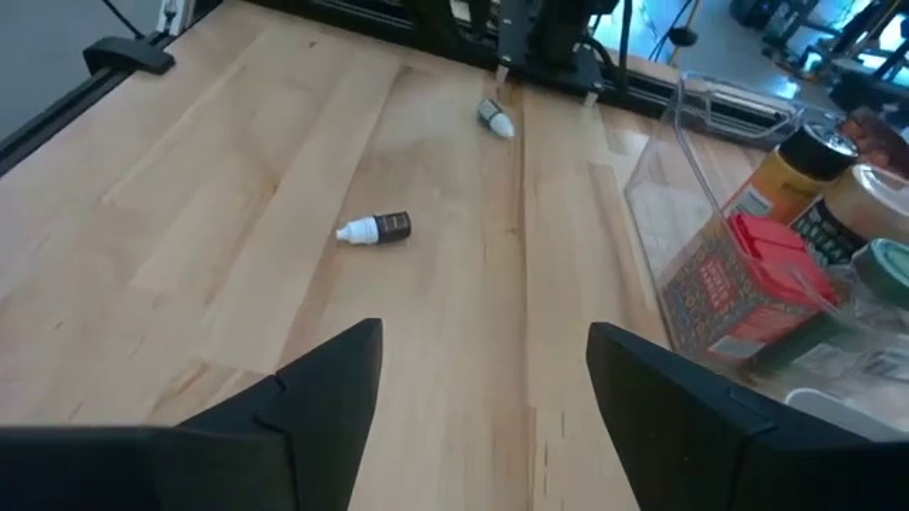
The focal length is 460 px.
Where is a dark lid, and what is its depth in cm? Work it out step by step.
Pixel: (818, 151)
Opposite edges: (799, 170), (837, 133)
Size in pixels = √((837 − 799)² + (170 − 133)²) = 53 px
Physical size ≈ 3.9 cm
Distance = focal length × physical size ÷ size in pixels = 460 × 3.9 ÷ 53 = 33.8 cm
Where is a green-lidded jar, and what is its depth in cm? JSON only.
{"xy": [825, 342], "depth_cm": 26.1}
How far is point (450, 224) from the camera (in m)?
0.34
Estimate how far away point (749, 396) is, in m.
0.07
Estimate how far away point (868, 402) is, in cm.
32.4
